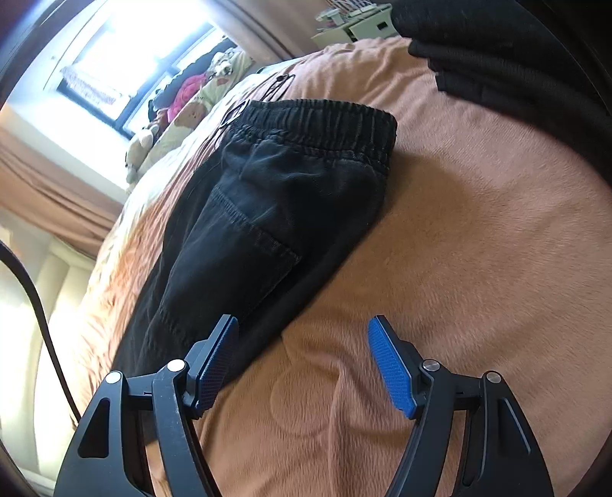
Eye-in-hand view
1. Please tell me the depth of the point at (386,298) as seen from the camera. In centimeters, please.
14 cm or so.
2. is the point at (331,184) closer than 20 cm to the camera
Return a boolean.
true
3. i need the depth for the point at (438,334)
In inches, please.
About 4 in from the camera.
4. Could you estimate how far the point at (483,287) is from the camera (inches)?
Around 4 in.
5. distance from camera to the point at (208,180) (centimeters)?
Approximately 27 cm.
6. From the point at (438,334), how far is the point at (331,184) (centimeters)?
Roughly 12 cm in a straight line.
